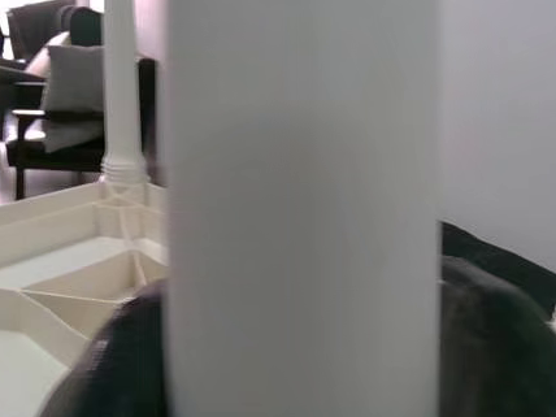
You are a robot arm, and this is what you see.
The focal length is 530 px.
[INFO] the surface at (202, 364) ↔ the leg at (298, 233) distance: 1.9 cm.
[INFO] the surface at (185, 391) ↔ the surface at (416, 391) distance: 2.7 cm.
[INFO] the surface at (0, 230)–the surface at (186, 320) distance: 42.4 cm.
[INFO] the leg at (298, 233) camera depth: 5.6 cm.
